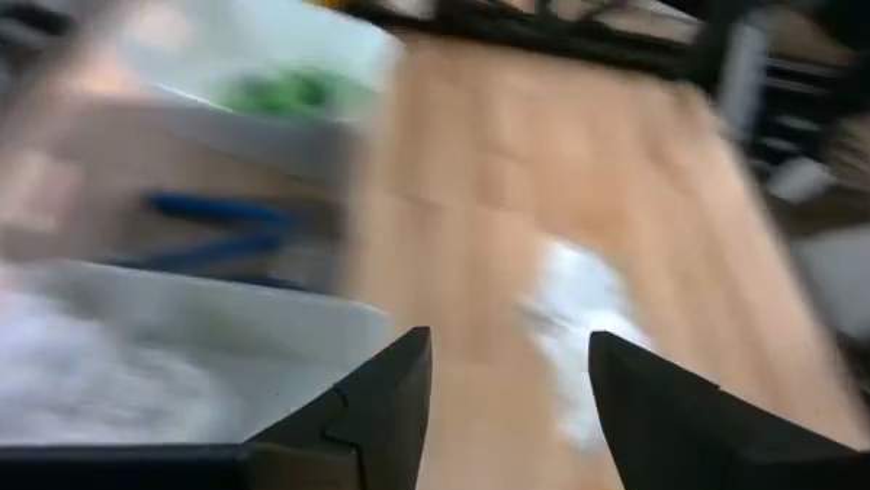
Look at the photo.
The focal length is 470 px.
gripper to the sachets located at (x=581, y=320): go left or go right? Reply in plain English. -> Right, I think.
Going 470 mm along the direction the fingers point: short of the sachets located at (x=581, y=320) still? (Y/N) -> N
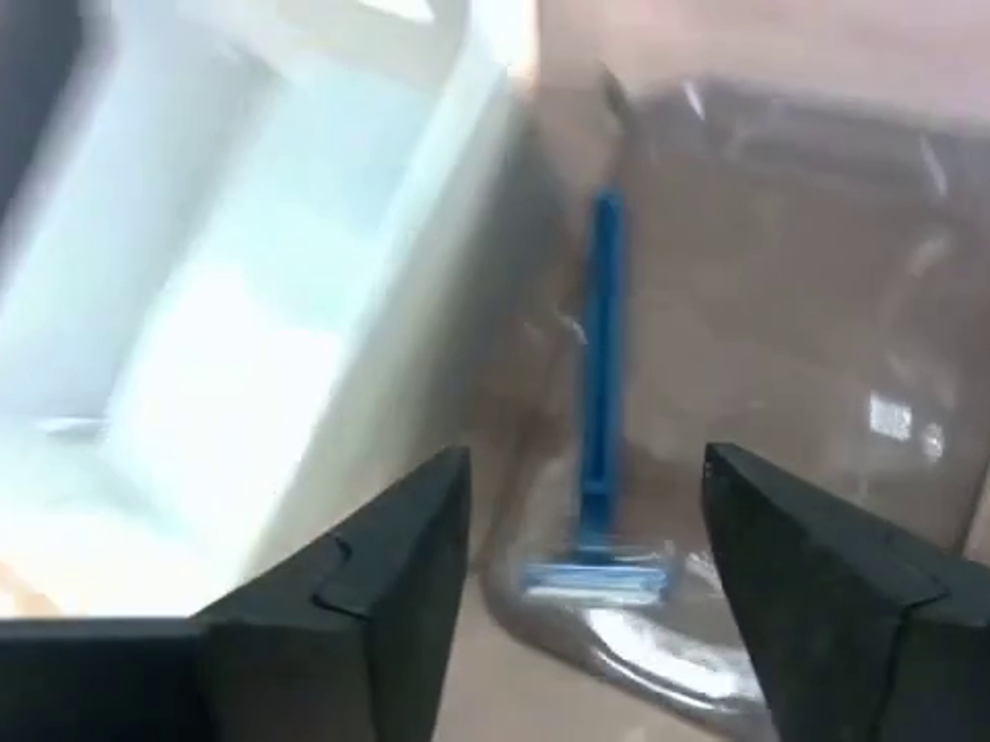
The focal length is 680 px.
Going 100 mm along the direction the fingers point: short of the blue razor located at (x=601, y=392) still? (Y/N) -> N
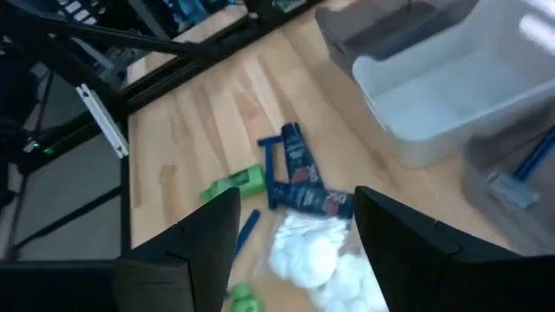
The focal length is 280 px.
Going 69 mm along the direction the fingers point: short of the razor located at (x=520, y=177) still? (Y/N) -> Y
